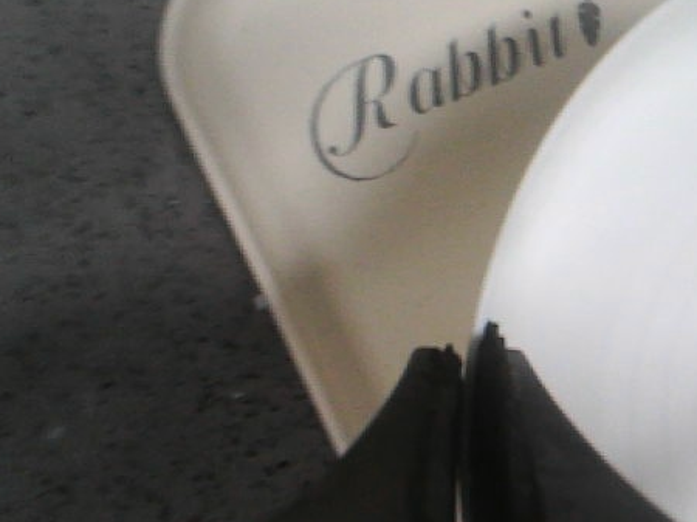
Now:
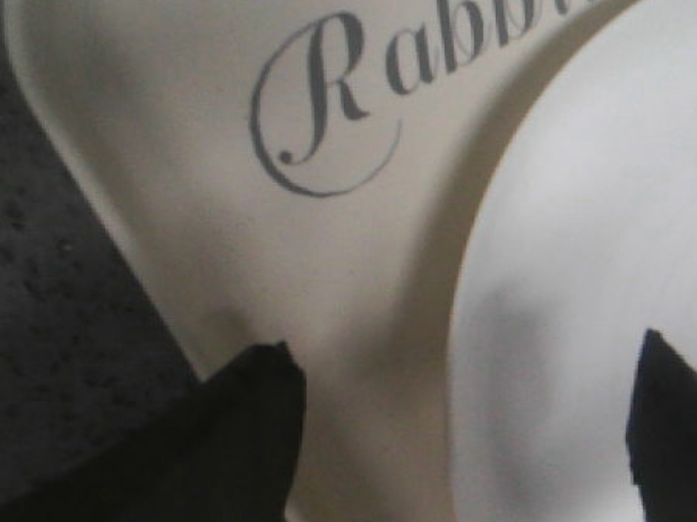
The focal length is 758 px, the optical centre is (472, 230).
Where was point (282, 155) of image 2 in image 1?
[331, 149]
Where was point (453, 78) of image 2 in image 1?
[457, 104]
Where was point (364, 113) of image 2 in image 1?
[391, 124]
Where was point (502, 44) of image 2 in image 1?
[494, 83]
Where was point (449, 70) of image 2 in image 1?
[455, 98]
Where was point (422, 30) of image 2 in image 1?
[437, 70]
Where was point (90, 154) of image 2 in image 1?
[203, 134]
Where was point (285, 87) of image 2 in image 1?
[337, 103]
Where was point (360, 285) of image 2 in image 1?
[381, 247]
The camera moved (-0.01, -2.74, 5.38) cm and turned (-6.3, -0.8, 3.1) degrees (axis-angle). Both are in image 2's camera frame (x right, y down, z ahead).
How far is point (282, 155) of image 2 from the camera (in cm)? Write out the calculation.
In image 1: (331, 149)
Lens distortion: small
With the camera's turn undone = (331, 149) rotated by (6.3, 0.8, -3.1) degrees = (333, 71)
Parallax in y = 71 - 155 = -84 px
Pixels from centre = 71 - 230 = -159 px
Depth = (focal length × move down - pixels from centre × move ahead) / parallax = (758 × (-2.74) - (-159) × 5.38) / (-84) = (-2076.92 - (-855.42)) / (-84) = -1221.5 / (-84) = 14.5 cm
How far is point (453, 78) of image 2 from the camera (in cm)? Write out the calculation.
In image 1: (457, 104)
Lens distortion: small
With the camera's turn undone = (457, 104) rotated by (6.3, 0.8, -3.1) degrees = (458, 17)
Parallax in y = 17 - 78 = -61 px
Pixels from centre = 17 - 230 = -213 px
Depth = (focal length × move down - pixels from centre × move ahead) / parallax = (758 × (-2.74) - (-213) × 5.38) / (-61) = (-2076.92 - (-1145.94)) / (-61) = -930.98 / (-61) = 15.3 cm
